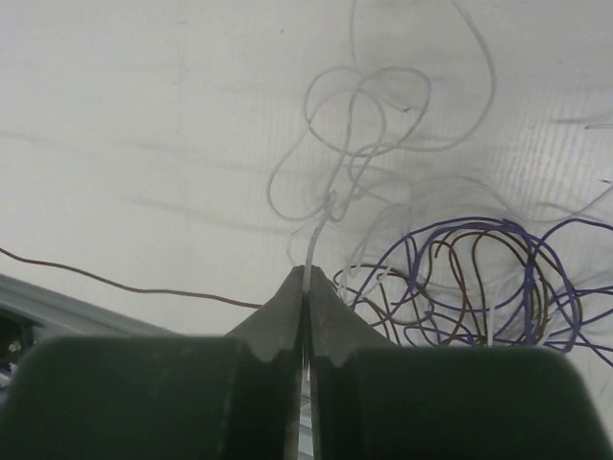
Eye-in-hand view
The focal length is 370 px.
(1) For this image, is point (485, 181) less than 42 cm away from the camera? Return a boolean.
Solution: True
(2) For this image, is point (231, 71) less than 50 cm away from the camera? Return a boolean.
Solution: True
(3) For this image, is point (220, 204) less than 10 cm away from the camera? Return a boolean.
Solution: False
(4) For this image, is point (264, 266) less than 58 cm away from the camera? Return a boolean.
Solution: True
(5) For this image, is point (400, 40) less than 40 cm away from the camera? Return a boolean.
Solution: True
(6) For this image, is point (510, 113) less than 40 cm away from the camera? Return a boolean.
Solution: True
